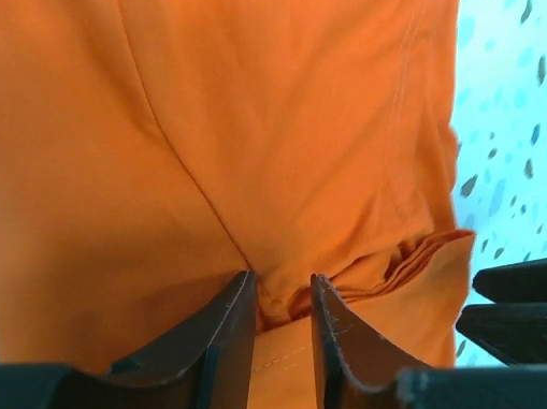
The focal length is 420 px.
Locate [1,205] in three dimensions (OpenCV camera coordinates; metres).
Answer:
(-0.072, 0.000, 0.116)

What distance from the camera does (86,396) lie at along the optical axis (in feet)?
0.123

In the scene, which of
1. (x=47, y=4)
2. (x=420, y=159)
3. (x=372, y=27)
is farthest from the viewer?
(x=420, y=159)

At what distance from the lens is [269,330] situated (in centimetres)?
16.8

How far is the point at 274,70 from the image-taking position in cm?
14.7

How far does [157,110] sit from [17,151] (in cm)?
3.8

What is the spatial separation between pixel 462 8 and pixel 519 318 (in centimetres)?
16.2

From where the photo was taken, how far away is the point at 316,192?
16.5 cm

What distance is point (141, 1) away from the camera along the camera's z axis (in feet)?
0.398

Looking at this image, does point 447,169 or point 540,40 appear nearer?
point 447,169

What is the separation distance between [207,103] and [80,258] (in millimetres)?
61

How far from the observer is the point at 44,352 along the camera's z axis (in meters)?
0.129

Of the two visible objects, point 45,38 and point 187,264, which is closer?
point 45,38

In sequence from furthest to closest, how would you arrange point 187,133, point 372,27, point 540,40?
point 540,40 > point 372,27 > point 187,133

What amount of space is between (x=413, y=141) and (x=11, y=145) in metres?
0.158

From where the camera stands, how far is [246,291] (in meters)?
0.124

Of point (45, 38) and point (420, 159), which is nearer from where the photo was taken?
point (45, 38)

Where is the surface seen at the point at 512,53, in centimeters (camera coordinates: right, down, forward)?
(15.2, -9.7, 25.5)

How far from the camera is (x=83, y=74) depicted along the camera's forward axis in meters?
0.121

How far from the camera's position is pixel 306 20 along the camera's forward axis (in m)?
0.151

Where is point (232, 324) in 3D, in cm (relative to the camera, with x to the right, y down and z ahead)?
(-0.9, 2.7, 9.6)

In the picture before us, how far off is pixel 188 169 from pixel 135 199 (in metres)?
0.019

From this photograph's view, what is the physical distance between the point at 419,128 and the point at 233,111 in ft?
0.330
